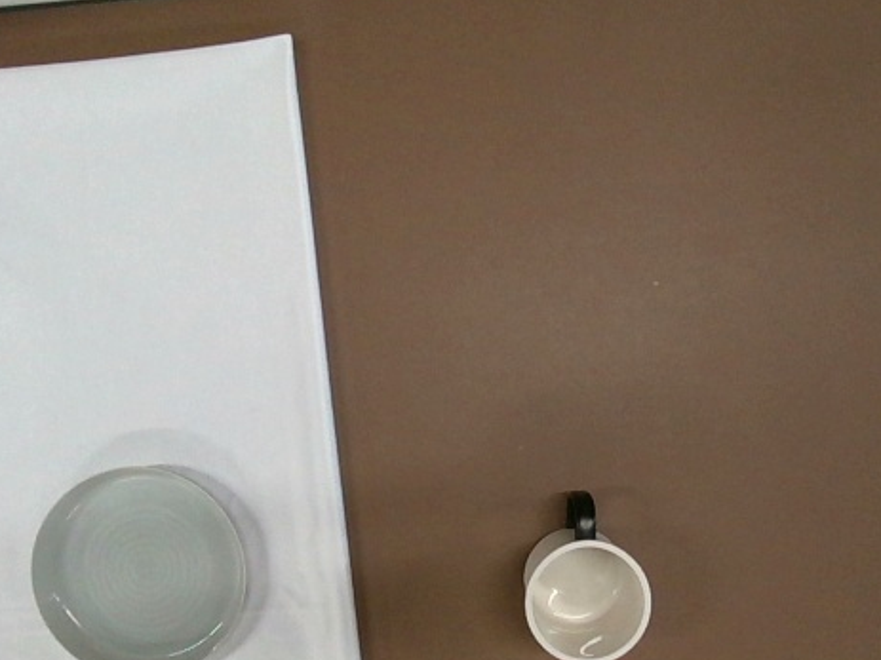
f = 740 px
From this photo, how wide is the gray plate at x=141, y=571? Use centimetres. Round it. 18 centimetres.
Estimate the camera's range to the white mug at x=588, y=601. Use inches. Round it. 25 inches.
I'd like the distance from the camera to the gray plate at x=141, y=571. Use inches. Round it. 25 inches.
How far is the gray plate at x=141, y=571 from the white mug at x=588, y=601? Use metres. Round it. 0.38 metres.
